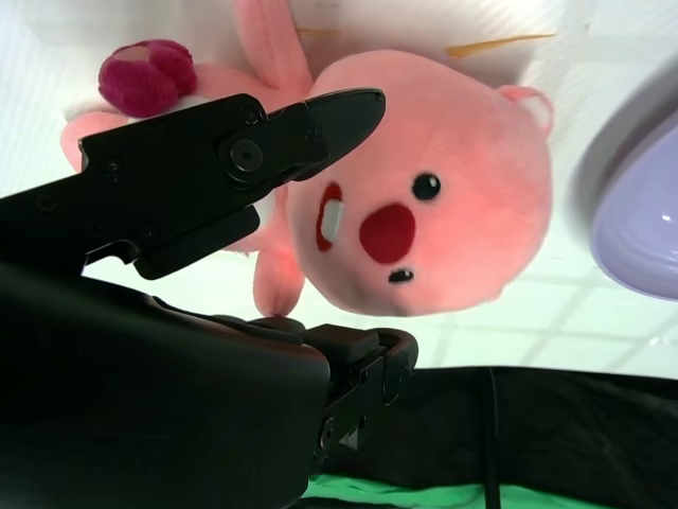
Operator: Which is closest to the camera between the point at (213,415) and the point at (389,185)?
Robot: the point at (213,415)
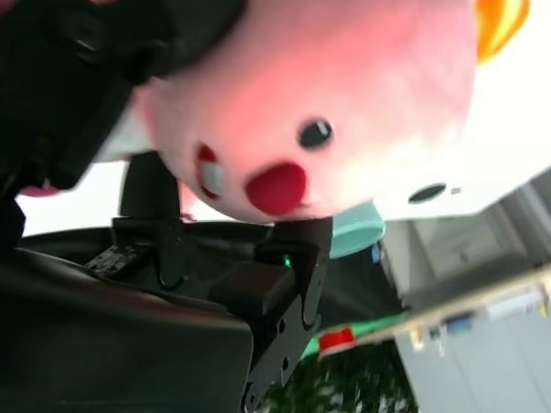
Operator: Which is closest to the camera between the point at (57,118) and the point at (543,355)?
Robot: the point at (57,118)
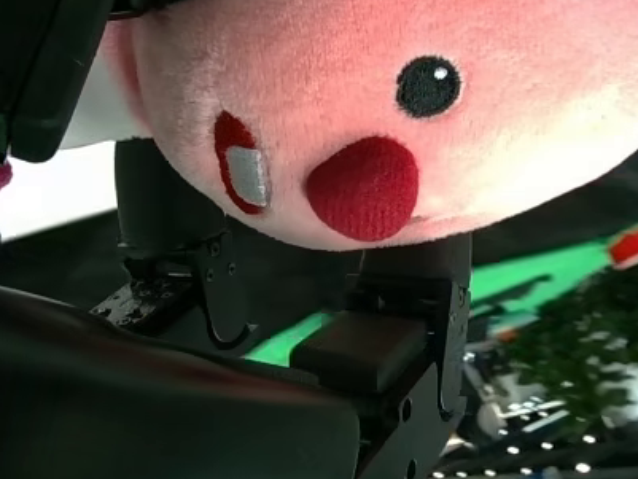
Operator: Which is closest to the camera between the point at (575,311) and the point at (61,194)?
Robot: the point at (61,194)
